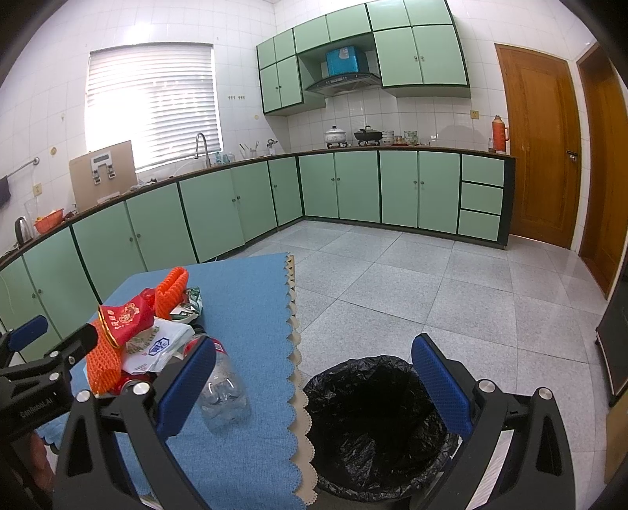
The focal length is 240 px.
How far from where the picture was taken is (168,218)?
154.5 cm

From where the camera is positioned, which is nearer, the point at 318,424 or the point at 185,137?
the point at 318,424

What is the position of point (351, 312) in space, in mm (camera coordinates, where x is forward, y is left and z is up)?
(1185, -190, -290)

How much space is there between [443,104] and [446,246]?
148.2cm

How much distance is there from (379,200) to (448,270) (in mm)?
1002

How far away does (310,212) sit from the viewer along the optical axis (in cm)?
273.2

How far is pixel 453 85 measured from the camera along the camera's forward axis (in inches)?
54.83

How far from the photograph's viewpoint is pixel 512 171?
1.309 meters

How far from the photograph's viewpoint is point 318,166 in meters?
2.410

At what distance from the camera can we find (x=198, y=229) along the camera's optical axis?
5.791ft

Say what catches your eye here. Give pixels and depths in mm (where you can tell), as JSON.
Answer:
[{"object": "bottle", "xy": [224, 389], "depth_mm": 212}, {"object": "wooden door", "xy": [538, 145]}, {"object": "black-lined trash bin", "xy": [377, 424], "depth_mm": 512}]

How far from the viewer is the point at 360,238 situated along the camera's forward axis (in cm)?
210.5

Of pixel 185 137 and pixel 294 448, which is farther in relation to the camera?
pixel 185 137

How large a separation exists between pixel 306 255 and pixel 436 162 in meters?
1.323

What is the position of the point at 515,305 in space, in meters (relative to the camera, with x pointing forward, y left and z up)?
(0.990, -1.142, -0.267)

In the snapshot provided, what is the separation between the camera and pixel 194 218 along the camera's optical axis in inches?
67.91

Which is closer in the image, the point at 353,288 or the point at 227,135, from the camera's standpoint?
the point at 353,288

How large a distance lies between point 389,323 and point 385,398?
589 millimetres
